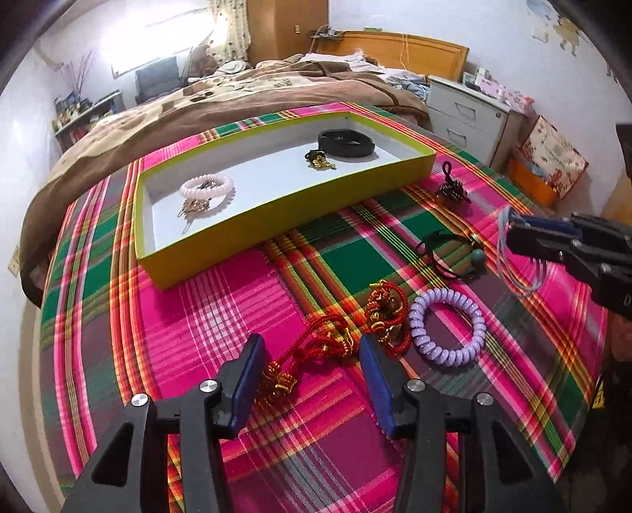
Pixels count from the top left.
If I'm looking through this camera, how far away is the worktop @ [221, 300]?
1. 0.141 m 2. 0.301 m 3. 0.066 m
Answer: 1
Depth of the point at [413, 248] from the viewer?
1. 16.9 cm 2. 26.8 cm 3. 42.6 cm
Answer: 1
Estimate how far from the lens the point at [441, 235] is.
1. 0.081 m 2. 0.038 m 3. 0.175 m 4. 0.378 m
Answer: 3
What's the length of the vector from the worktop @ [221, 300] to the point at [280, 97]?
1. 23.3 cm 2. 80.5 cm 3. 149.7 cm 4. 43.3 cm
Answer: 2
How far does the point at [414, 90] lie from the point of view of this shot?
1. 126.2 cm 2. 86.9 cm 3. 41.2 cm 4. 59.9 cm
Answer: 2
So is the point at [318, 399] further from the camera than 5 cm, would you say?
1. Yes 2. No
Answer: 1
